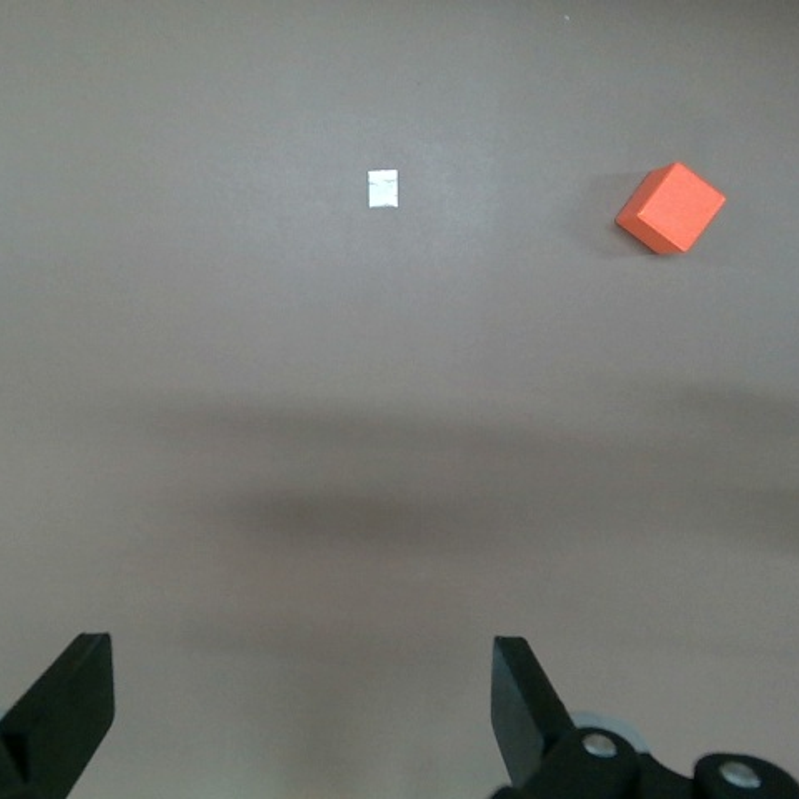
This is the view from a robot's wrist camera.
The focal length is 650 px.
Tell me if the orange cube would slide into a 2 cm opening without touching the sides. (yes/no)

no

